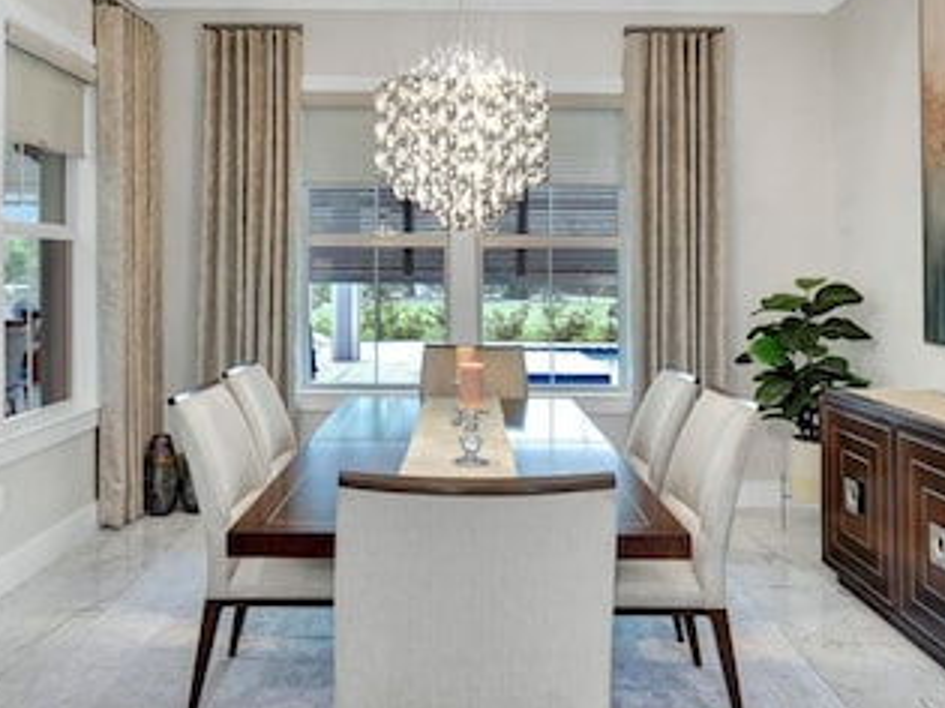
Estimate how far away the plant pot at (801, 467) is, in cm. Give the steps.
Edge pixels: (804, 439), (803, 506)
Real size ≈ 33.6 cm
Size in pixels = √((804 − 803)² + (506 − 439)²) = 67 px
Focal length ≈ 950 px
Depth = focal length × real size / size in pixels = 950 × 33.6 / 67 = 476.4 cm
